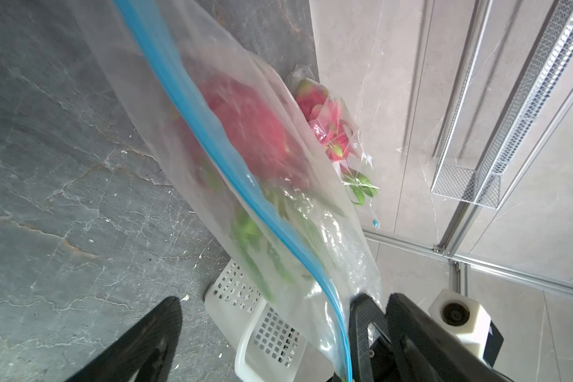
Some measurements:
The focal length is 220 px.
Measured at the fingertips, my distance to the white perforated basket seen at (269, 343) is 438 millimeters.
